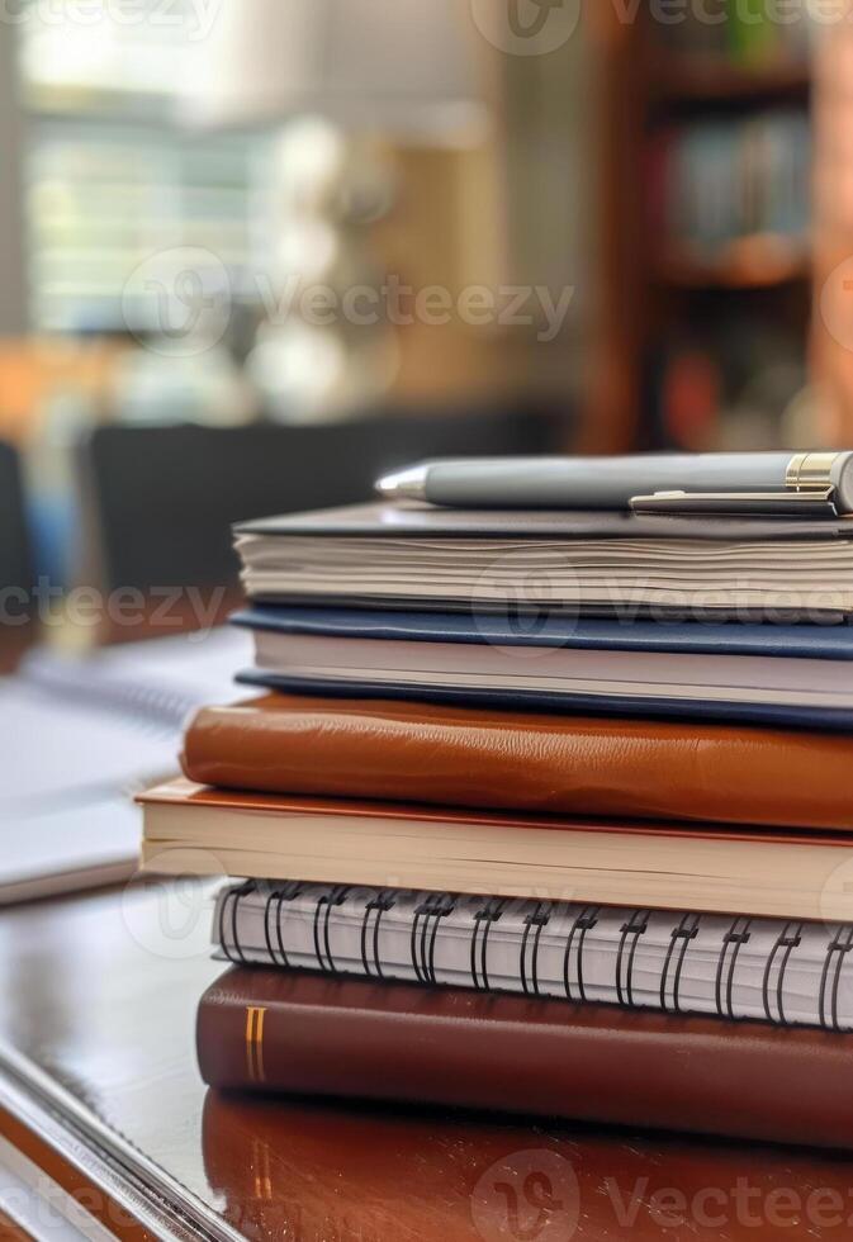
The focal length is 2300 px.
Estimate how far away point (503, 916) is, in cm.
46.4
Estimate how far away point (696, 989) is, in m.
0.46
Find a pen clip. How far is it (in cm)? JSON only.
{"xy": [739, 502], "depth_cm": 45.4}
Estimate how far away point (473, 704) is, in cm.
46.9
